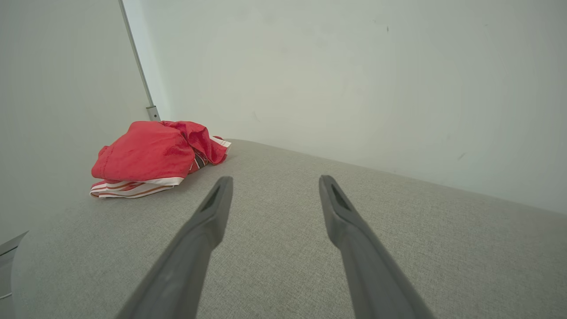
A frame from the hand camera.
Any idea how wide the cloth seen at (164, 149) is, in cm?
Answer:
12 centimetres
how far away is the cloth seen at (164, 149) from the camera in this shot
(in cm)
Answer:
34 centimetres
